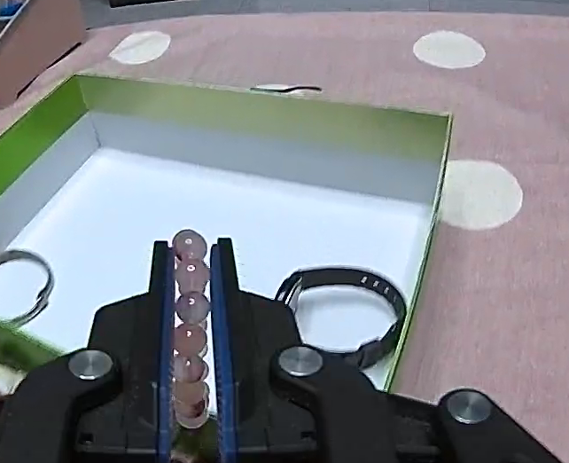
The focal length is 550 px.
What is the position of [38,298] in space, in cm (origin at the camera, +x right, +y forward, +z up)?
(-15.0, 31.5, -4.7)

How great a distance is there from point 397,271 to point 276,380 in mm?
246

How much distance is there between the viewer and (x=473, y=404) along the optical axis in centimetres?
7.5

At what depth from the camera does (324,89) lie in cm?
46.6

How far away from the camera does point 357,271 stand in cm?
29.3

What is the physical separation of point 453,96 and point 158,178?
0.252m

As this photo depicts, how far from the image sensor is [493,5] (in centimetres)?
151.2

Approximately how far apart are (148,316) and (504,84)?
17.03 inches

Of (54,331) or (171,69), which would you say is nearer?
(54,331)

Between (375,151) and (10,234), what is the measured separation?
0.254 metres

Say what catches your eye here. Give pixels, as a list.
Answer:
- pink bead bracelet [190,323]
- silver bangle [13,287]

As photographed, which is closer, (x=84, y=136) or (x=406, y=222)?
(x=406, y=222)

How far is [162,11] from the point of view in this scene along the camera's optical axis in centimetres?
166.3

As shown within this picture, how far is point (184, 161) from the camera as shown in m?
0.401

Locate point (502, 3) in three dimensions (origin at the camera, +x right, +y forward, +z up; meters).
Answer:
(0.718, 1.524, 0.675)

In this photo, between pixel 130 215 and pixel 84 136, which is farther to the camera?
pixel 84 136

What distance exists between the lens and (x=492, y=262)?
31.6cm

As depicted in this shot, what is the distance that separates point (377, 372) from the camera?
0.879ft
